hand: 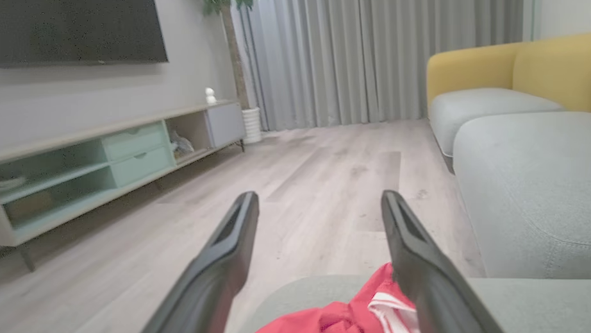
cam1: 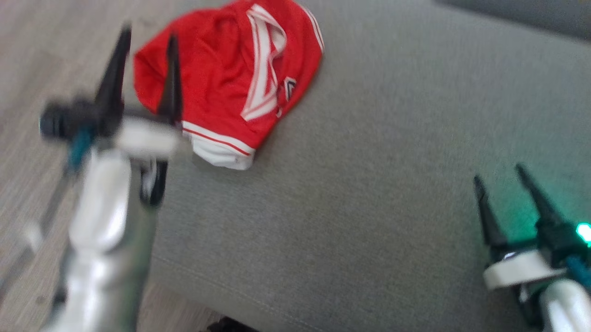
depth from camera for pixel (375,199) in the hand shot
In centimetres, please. 154
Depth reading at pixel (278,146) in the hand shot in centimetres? 309
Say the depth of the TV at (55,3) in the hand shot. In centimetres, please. 173
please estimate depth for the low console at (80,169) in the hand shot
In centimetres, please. 166
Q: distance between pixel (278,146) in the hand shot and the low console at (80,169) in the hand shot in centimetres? 172
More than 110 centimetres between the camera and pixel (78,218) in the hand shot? Yes
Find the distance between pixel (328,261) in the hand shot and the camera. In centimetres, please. 111
